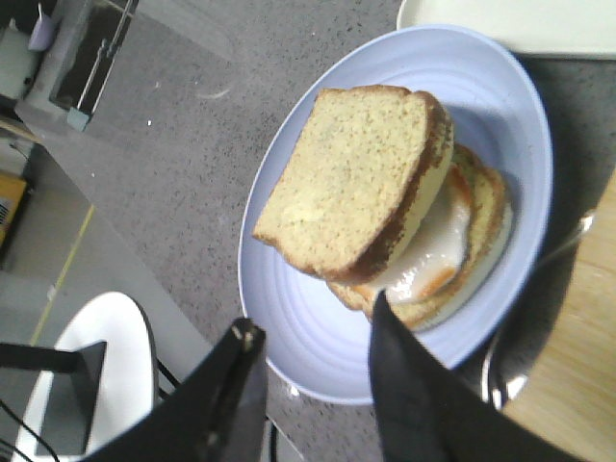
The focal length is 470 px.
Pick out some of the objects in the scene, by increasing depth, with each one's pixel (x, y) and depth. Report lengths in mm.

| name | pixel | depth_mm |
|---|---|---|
| wooden cutting board | [569, 397] | 187 |
| metal utensil | [494, 391] | 218 |
| bread slice | [488, 231] | 225 |
| white tray | [586, 29] | 233 |
| bread slice | [361, 176] | 238 |
| light purple plate | [318, 346] | 301 |

